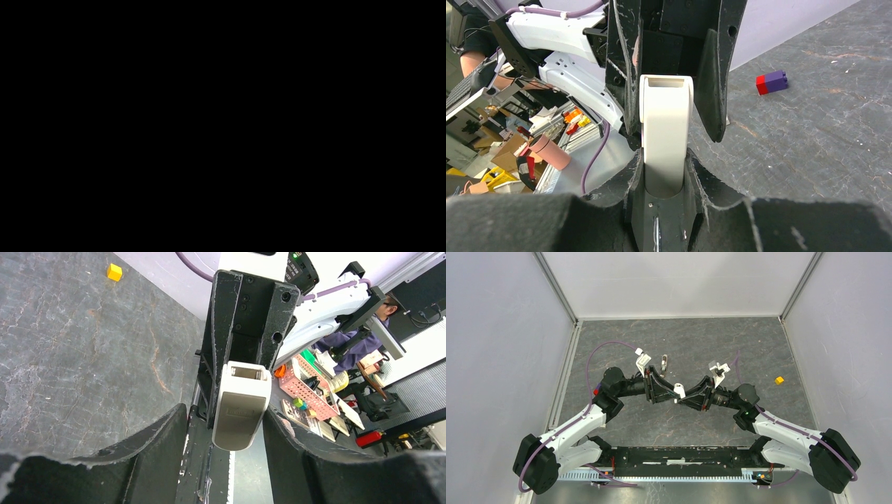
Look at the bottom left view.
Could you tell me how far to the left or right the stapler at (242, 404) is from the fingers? right 0.010 meters
